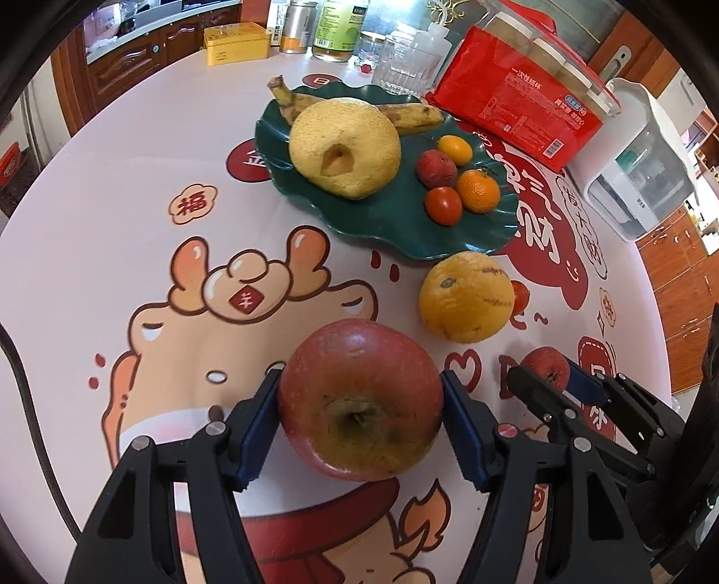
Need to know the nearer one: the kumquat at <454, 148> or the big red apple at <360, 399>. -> the big red apple
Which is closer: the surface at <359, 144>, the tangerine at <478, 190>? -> the surface at <359, 144>
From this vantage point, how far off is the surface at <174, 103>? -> 20.2 centimetres
